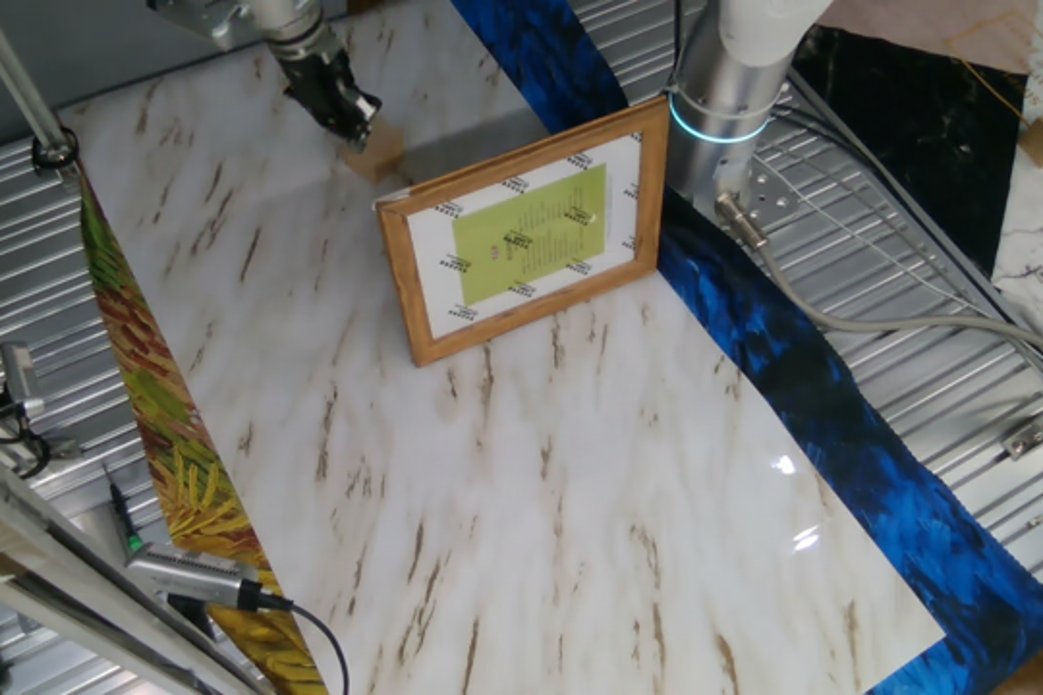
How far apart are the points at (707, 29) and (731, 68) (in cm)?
4.9
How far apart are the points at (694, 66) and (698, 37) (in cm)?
3.3
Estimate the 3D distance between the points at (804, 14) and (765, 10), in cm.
4.3
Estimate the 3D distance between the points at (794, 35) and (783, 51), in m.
0.023
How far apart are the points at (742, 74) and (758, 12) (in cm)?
9.1
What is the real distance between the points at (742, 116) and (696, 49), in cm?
9.9
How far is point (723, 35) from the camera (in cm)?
94.5
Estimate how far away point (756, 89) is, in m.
1.002
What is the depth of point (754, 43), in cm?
93.8
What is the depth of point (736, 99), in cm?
101.3
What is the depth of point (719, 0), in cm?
91.2
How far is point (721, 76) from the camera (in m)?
0.991
